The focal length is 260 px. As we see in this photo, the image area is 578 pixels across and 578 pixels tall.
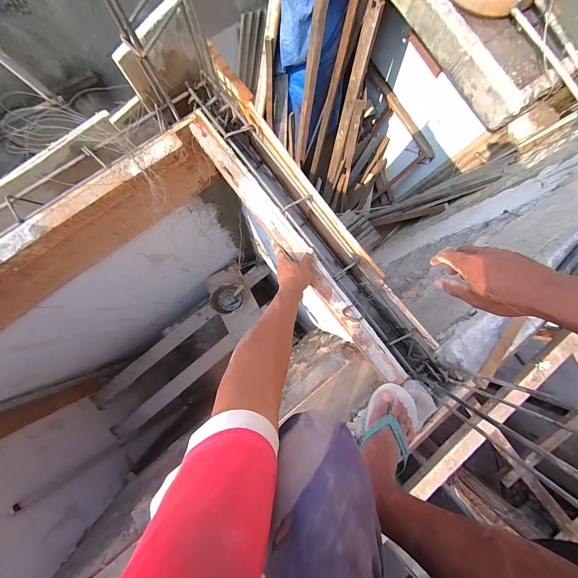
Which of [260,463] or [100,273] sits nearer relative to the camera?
[260,463]

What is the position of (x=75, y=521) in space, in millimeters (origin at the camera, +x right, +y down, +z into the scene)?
(-1148, 1252, 1408)

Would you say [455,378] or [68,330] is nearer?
[455,378]

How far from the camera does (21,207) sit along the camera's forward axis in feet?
2.025

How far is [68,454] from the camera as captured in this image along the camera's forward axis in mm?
1648

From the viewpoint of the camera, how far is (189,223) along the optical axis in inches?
44.10

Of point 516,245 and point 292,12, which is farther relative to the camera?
point 292,12

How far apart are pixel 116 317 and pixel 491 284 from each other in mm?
2089

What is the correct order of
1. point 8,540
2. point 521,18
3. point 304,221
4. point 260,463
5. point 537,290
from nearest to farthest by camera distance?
point 260,463, point 537,290, point 304,221, point 8,540, point 521,18

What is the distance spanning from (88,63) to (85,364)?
207.8cm

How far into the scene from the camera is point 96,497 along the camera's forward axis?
1535mm

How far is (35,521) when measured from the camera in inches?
50.75

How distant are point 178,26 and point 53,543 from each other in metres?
2.157

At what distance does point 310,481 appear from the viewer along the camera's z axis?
23.8 centimetres

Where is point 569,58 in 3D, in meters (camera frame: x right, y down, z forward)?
(1.800, -1.479, 1.680)

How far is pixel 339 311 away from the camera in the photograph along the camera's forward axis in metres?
0.607

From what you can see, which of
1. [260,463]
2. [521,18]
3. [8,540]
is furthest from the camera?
[521,18]

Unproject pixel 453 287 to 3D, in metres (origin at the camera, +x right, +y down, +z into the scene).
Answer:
(0.229, -0.002, 0.364)

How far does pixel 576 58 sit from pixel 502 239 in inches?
75.02

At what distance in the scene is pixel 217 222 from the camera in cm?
132.2

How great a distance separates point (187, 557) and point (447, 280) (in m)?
0.400

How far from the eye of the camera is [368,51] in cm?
215.8

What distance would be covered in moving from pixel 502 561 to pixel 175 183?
98.1cm
